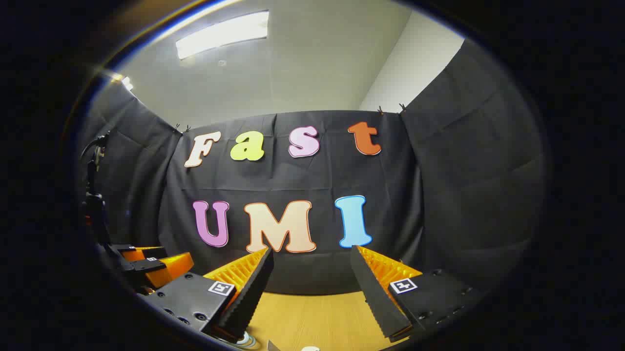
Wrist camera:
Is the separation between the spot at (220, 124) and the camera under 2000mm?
Yes.
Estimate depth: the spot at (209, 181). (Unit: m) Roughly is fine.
0.82m.
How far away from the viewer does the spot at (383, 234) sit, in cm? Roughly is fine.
71cm.
